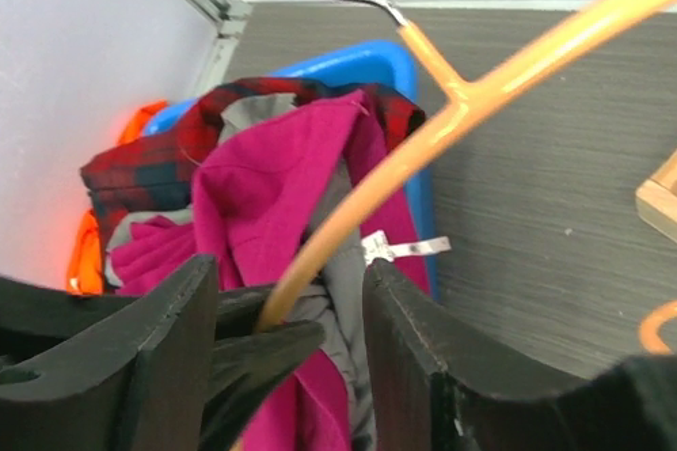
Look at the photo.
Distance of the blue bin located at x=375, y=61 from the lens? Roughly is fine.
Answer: About 50 cm
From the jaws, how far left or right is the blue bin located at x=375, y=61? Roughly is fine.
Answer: 7 cm to the right
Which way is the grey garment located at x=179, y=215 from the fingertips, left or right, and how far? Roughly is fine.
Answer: 10 cm to the left
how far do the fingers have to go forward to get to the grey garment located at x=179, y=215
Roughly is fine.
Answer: About 24 cm
